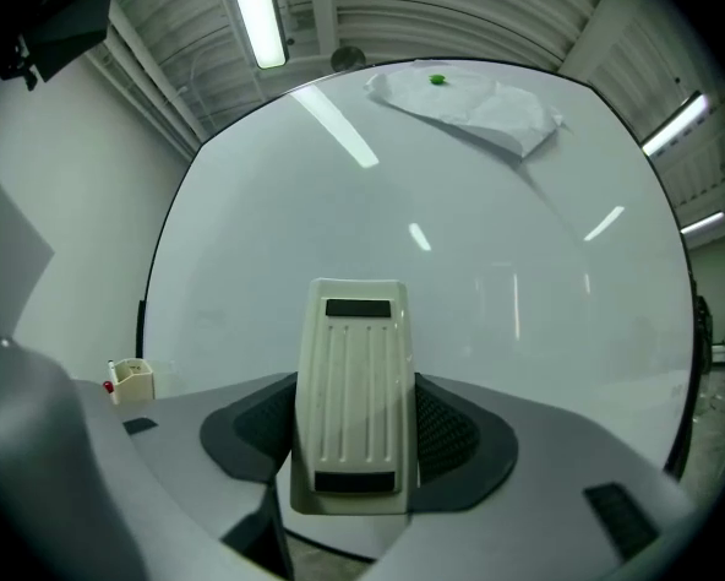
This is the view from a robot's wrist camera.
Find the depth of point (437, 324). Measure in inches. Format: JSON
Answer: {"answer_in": 5.8}
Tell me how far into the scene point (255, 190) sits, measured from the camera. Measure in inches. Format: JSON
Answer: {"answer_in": 9.7}
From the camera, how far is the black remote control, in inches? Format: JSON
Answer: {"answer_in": null}
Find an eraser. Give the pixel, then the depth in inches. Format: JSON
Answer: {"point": [353, 380], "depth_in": 3.1}
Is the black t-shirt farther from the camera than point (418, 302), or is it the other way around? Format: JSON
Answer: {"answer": null}
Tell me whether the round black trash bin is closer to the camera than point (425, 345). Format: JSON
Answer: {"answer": null}
